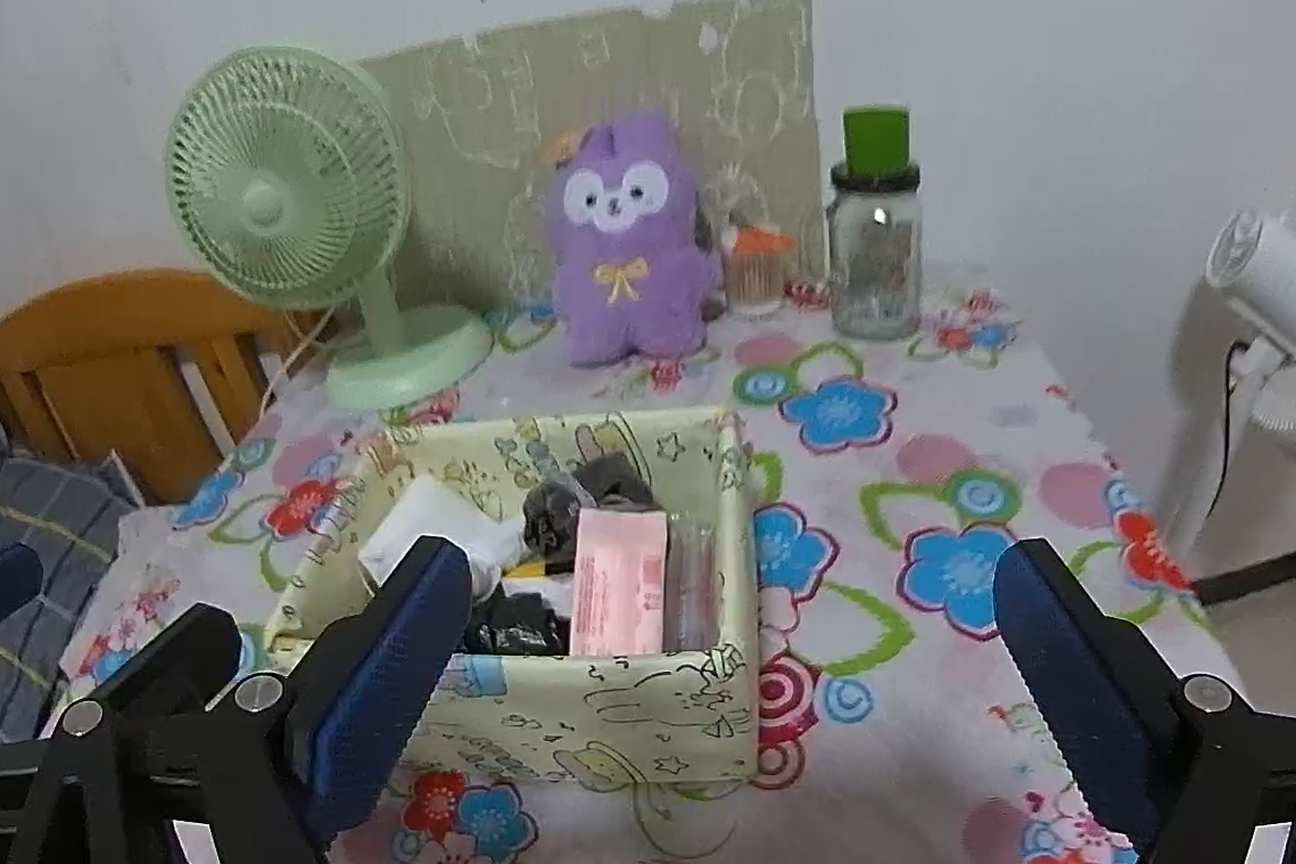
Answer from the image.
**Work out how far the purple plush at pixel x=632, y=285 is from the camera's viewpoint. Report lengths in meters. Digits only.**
0.563

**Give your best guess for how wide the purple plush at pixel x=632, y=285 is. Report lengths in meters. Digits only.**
0.123

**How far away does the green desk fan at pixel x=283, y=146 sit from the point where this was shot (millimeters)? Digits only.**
406

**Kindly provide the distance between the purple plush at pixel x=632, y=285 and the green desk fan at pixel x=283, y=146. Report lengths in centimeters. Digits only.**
29.6

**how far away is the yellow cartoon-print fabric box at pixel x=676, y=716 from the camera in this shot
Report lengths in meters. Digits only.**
0.228

